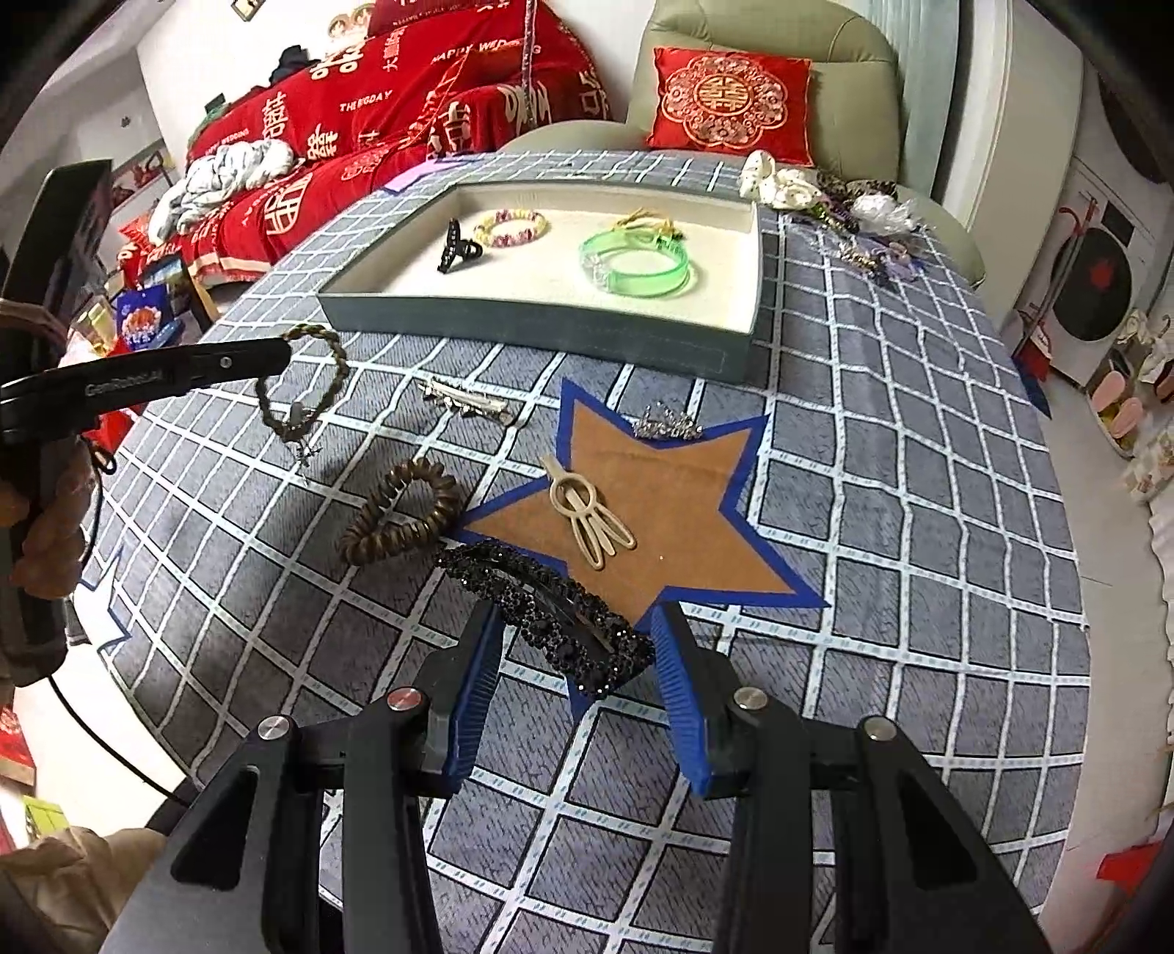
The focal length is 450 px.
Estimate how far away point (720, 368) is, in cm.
21.6
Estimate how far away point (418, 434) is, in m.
0.221
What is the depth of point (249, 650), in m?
0.165
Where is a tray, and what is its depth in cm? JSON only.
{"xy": [679, 329], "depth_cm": 20.5}
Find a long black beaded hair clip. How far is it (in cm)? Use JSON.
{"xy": [564, 621], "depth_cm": 12.1}
